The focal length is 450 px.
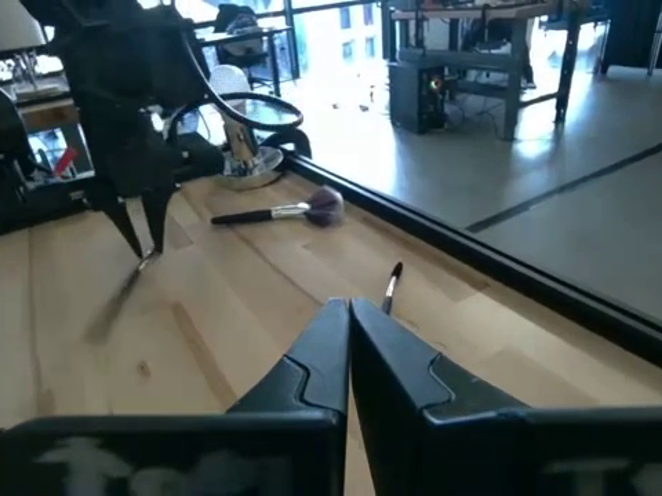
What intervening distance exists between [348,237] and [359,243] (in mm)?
18

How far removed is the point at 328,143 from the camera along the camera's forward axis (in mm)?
3557

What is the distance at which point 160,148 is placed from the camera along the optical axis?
14.79 inches

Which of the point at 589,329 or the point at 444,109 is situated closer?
the point at 589,329

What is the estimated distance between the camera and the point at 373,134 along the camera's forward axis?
11.957 feet

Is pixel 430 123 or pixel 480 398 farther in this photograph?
pixel 430 123

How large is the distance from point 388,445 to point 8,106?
0.615m

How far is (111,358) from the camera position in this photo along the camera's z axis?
333mm

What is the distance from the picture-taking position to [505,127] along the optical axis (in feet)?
10.643

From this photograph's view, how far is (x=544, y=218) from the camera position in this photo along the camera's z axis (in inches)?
86.97

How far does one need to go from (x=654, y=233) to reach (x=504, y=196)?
70.1 centimetres

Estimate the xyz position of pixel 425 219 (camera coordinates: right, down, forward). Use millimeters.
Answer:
(93, -28, 449)

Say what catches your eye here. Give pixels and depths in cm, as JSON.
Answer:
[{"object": "brown-handled fluffy brush", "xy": [280, 211], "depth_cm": 51.3}]

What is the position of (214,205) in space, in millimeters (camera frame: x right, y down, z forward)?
(-149, -54, 567)

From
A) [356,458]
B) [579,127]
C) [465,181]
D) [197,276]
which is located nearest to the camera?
[356,458]

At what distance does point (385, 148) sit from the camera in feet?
10.993

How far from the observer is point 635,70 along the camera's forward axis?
4548mm

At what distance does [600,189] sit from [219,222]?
8.099 feet
